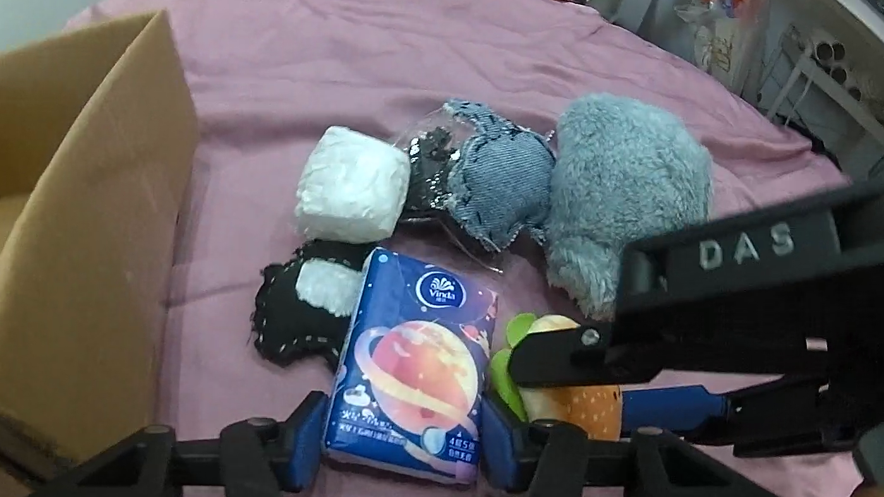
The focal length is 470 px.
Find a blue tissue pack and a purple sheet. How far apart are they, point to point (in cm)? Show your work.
Blue tissue pack: at (409, 384), depth: about 13.1 cm
Purple sheet: at (296, 40), depth: about 31.8 cm
Offset in the image plane: about 23.4 cm
Depth offset = 31.8 - 13.1 = 18.7 cm
Total distance = sqrt(offset in the image plane^2 + depth offset^2) = sqrt(23.4^2 + 18.7^2) = 30.0 cm
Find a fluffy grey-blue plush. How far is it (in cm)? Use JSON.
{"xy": [630, 176], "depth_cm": 15.7}
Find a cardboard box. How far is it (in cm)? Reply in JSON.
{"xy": [33, 225], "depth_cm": 7.9}
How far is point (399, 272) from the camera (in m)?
0.148
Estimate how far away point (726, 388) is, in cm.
17.7
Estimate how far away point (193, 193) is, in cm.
22.0
